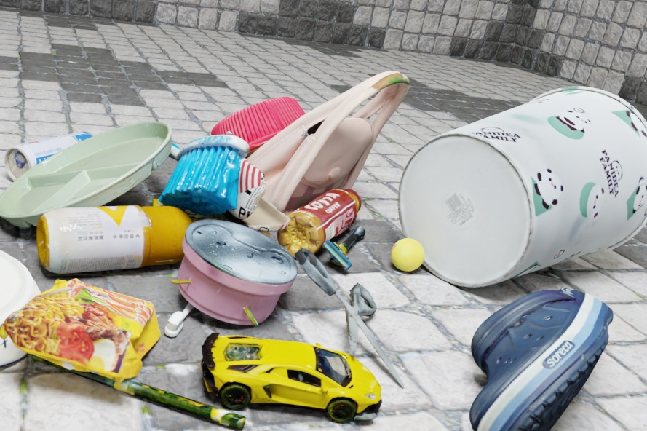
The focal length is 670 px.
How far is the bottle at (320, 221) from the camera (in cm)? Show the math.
Edges: (284, 247), (356, 192)
Physical span ≈ 11.7 cm
Apparent span = sqrt((356 - 284)^2 + (247 - 192)^2) = 91 px
Depth = focal length * physical span / apparent span = 670 * 11.7 / 91 = 86.1 cm
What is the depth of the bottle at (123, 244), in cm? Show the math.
Edges: (36, 233), (191, 222)
Physical span ≈ 16.8 cm
Apparent span = sqrt((191 - 36)^2 + (233 - 222)^2) = 155 px
Depth = focal length * physical span / apparent span = 670 * 16.8 / 155 = 72.6 cm
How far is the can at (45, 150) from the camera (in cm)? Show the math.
Edges: (8, 177), (87, 132)
Physical span ≈ 12.8 cm
Apparent span = sqrt((87 - 8)^2 + (177 - 132)^2) = 91 px
Depth = focal length * physical span / apparent span = 670 * 12.8 / 91 = 94.2 cm
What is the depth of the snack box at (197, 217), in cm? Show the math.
Edges: (151, 203), (272, 235)
Physical span ≈ 15.4 cm
Apparent span = sqrt((272 - 151)^2 + (235 - 203)^2) = 125 px
Depth = focal length * physical span / apparent span = 670 * 15.4 / 125 = 82.5 cm
